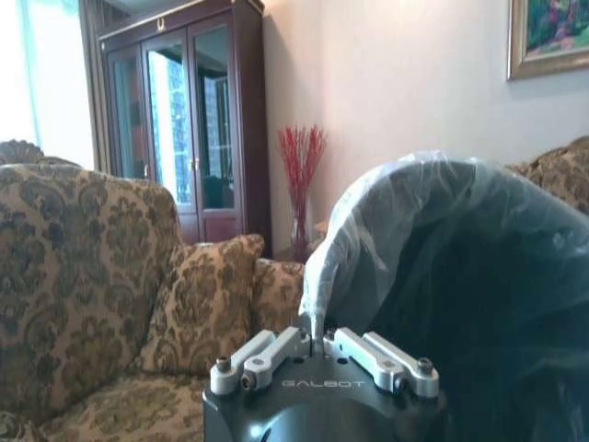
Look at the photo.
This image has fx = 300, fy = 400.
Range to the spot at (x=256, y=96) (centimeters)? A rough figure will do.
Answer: Around 243 cm.
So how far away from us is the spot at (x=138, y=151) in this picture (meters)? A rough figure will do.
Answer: Around 2.75 m.
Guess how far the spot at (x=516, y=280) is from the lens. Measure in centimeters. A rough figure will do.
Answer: Around 25 cm.
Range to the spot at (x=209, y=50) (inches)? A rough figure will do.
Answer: Around 92 in.
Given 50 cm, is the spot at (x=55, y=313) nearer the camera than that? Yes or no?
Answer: No.
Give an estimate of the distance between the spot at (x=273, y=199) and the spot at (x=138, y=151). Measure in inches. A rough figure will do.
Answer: Around 52 in.
